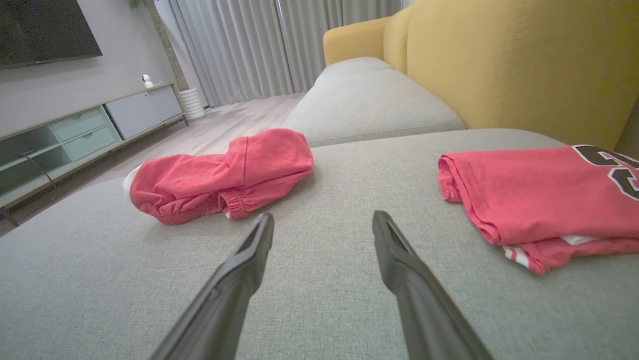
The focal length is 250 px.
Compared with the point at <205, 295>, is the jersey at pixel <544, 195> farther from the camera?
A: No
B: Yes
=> B: Yes
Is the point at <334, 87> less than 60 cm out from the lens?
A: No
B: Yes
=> A: No
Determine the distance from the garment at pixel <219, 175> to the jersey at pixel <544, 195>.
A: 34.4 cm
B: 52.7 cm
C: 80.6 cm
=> A: 34.4 cm
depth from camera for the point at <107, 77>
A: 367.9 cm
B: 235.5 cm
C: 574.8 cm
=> B: 235.5 cm
